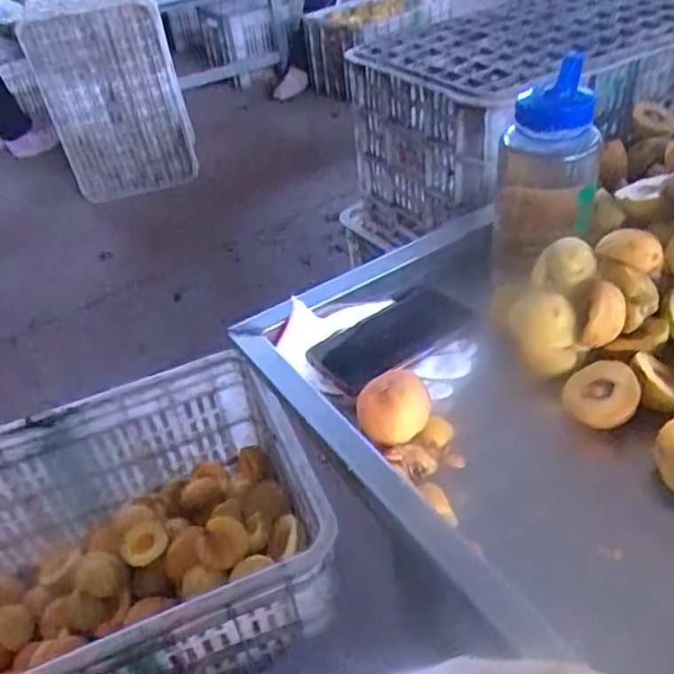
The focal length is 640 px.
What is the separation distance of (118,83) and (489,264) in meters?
1.520

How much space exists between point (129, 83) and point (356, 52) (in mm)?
1156

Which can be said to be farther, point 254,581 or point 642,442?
point 254,581

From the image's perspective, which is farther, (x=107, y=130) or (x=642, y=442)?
(x=107, y=130)

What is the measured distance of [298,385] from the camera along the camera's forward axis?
53.6 cm

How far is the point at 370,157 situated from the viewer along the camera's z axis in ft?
3.341

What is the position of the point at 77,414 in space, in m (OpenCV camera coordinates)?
(-0.343, 0.103, 0.840)

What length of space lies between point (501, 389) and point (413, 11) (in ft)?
6.712

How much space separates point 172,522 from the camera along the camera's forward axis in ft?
2.852

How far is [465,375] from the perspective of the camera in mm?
587

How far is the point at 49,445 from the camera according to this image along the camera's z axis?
2.795 feet

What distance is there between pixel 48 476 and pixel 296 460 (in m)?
0.401

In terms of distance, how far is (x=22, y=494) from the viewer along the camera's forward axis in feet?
2.878

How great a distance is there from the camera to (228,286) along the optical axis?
5.479 ft

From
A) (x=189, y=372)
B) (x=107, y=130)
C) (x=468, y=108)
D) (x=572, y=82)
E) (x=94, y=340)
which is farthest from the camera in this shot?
(x=107, y=130)

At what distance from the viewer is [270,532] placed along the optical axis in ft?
2.561

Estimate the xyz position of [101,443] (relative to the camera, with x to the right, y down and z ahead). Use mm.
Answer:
(-328, 149, 885)

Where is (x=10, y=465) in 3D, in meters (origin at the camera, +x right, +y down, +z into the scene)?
(-0.434, 0.170, 0.844)

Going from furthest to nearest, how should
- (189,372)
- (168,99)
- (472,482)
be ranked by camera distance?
1. (168,99)
2. (189,372)
3. (472,482)

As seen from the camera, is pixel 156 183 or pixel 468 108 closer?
pixel 468 108

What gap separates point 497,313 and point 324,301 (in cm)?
17.1

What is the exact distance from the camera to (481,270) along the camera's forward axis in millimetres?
688

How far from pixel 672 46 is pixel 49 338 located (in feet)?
4.413
